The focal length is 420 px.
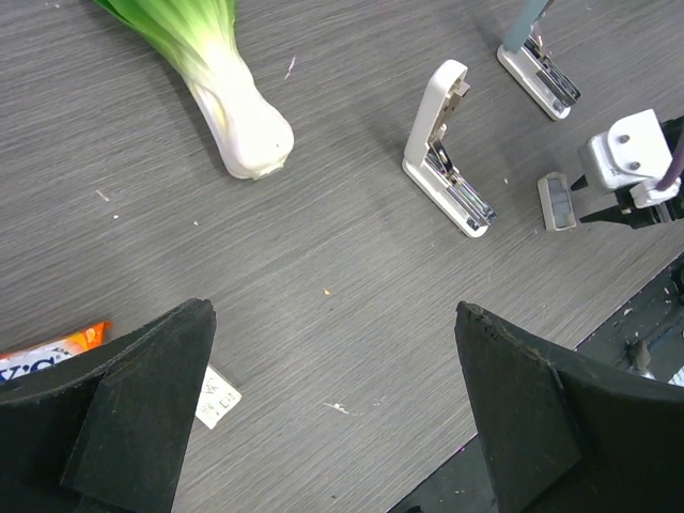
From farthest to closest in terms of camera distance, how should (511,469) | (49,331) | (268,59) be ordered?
(268,59) → (49,331) → (511,469)

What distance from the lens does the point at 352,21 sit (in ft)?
1.275

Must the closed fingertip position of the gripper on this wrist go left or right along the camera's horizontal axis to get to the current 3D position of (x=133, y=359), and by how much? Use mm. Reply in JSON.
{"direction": "left", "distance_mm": 42}

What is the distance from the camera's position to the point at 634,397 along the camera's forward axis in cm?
6.3

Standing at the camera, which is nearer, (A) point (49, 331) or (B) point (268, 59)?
(A) point (49, 331)

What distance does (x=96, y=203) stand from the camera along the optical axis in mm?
301

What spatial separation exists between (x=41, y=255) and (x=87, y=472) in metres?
0.271

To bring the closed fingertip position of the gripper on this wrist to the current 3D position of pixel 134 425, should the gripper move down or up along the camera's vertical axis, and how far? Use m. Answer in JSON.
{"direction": "down", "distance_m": 0.018}

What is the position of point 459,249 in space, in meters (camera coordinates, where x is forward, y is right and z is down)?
(0.402, 0.111, -0.009)

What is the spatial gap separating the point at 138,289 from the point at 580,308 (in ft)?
1.414

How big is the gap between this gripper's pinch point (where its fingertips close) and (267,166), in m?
0.182

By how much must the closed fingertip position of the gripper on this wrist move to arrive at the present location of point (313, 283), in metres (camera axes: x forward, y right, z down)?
(0.201, -0.021, 0.003)

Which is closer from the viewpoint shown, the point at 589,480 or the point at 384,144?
the point at 589,480

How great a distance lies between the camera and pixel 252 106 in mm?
293

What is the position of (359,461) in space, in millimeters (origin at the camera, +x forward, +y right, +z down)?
(348, 14, 169)

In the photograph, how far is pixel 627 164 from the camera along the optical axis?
28.0 cm

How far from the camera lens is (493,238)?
41.8 centimetres

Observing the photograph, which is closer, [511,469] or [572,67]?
[511,469]

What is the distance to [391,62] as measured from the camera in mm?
399

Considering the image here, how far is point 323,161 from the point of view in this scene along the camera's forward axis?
1.196 feet

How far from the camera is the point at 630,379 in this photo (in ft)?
0.258

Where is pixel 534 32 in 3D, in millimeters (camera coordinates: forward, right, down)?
(403, 186, -220)

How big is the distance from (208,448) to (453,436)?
21.3 centimetres

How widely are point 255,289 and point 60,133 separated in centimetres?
18.0

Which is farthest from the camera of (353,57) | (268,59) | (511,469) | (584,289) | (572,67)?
(572,67)

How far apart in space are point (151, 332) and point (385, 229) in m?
0.289

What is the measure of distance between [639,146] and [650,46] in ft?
1.235
